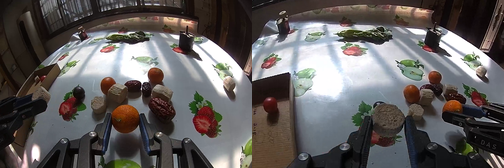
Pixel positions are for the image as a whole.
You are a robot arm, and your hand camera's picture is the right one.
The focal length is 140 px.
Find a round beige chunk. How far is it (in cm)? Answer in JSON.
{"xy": [388, 115], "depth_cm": 12.1}
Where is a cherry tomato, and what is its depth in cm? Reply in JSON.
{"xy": [270, 104], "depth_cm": 18.0}
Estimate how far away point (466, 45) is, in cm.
49.9
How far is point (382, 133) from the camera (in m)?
0.12
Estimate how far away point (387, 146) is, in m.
0.19
